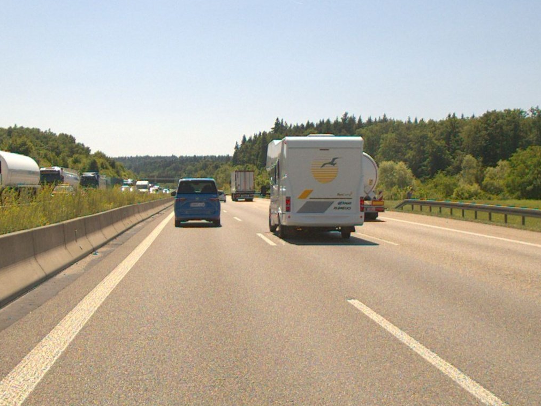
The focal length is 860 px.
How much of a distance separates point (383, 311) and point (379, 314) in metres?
0.35

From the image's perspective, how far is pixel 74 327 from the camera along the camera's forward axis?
936 centimetres

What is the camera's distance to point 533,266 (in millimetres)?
17154

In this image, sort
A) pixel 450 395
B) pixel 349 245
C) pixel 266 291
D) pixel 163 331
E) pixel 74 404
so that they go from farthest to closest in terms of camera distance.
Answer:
pixel 349 245 → pixel 266 291 → pixel 163 331 → pixel 450 395 → pixel 74 404

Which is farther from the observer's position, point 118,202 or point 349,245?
point 118,202

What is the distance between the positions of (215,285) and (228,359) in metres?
5.78

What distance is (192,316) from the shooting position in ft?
33.6

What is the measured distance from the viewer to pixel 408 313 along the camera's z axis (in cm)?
1078

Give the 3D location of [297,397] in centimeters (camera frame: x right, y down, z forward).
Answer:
(19, 137, 643)

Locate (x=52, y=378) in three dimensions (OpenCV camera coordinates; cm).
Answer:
(-175, 135, 687)

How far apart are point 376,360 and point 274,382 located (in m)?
1.27

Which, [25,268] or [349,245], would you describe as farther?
[349,245]

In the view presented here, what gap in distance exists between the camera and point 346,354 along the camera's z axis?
8.07 meters

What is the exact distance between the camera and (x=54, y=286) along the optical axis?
13.5 meters

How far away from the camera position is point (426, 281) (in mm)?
14421

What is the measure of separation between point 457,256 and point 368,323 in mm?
9961

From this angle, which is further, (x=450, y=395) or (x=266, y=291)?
(x=266, y=291)

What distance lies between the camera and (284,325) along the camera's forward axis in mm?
9652

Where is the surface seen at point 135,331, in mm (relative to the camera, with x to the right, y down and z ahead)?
(-1439, 1306, 9162)

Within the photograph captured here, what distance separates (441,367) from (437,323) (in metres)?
2.53

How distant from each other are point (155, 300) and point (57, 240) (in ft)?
18.9

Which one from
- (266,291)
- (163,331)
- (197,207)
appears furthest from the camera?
(197,207)

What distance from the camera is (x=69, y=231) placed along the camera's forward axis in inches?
724
